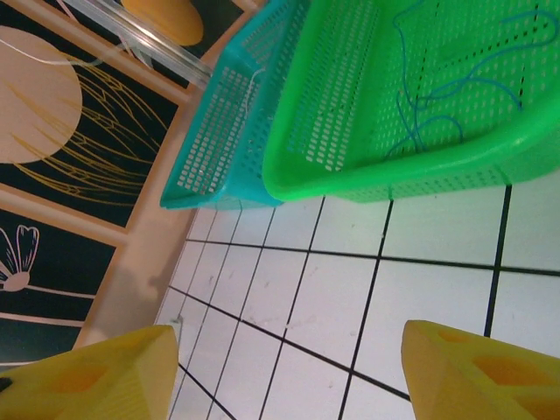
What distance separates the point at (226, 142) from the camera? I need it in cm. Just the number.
65.4
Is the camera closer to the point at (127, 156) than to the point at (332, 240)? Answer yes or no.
No.
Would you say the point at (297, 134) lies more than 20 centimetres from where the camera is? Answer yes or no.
Yes.
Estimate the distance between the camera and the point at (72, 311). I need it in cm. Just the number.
67.5
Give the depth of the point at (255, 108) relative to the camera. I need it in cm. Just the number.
41.5
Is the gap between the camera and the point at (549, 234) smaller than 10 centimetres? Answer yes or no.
No.
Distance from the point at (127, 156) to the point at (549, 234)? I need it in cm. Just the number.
73.7
